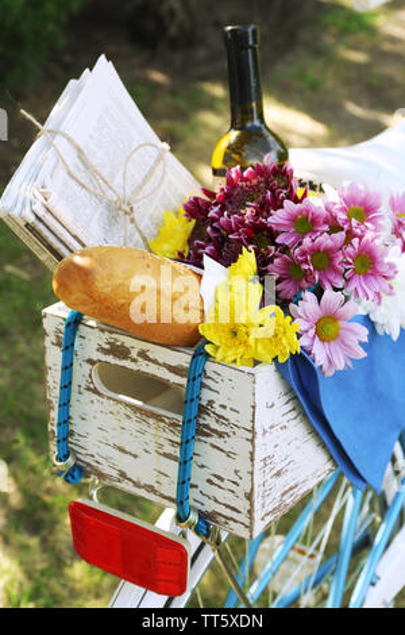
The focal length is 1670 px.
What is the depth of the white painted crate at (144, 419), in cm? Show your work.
Edge pixels: (46, 386), (334, 469)
Real span ≈ 23.2 cm
Apparent span = √((334 - 46)² + (469 - 386)²) = 300 px
Depth = focal length × real span / apparent span = 1670 × 23.2 / 300 = 129.1 cm
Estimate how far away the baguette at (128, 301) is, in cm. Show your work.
Edge pixels: (55, 269), (203, 320)
Real span ≈ 11.5 cm
Apparent span = √((203 - 55)² + (320 - 269)²) = 157 px
Depth = focal length × real span / apparent span = 1670 × 11.5 / 157 = 122.3 cm
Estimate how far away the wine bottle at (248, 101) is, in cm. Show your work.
Edge pixels: (224, 28), (255, 163)
Real span ≈ 11.7 cm
Apparent span = √((255 - 224)² + (163 - 28)²) = 139 px
Depth = focal length × real span / apparent span = 1670 × 11.7 / 139 = 140.6 cm
